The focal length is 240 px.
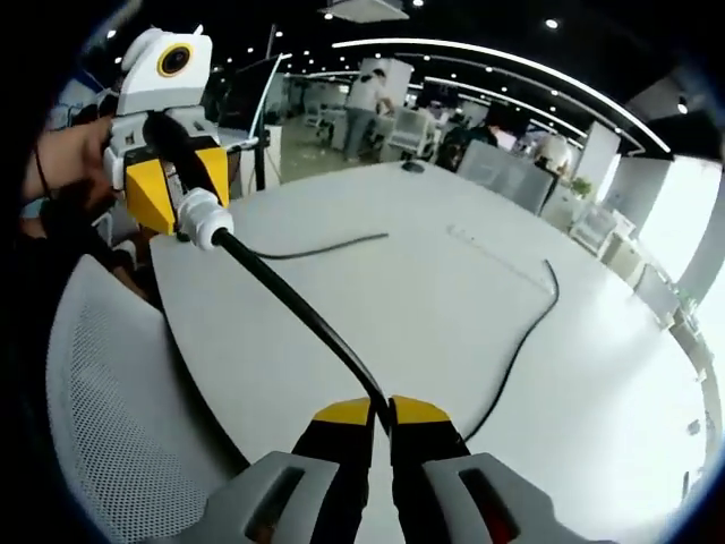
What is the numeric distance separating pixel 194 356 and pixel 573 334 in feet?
2.124

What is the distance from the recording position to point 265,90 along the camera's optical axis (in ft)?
1.293

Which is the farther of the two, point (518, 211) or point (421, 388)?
point (518, 211)

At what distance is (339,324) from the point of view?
0.308 m

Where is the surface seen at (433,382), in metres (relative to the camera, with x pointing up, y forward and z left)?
(-0.121, 0.264, -0.072)

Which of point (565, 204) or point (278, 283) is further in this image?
point (565, 204)

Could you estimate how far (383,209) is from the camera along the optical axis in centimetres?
58.5

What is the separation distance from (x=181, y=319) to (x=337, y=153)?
4153mm

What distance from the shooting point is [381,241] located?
0.470 meters

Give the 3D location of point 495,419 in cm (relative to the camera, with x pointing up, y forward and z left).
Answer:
(-16.8, 22.9, -14.9)

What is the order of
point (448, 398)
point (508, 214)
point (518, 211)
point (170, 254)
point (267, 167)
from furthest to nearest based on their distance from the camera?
point (267, 167)
point (518, 211)
point (508, 214)
point (170, 254)
point (448, 398)

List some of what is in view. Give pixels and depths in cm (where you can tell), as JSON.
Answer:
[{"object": "gland", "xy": [204, 221], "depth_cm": 8.2}, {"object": "pinched cable", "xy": [297, 307]}]

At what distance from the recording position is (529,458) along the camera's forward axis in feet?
0.607

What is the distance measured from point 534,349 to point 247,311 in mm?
443

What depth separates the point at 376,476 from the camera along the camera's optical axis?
0.573ft

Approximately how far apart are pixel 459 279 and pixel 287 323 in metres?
0.305

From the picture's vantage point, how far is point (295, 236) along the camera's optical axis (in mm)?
439

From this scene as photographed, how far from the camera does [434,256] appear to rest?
463 millimetres
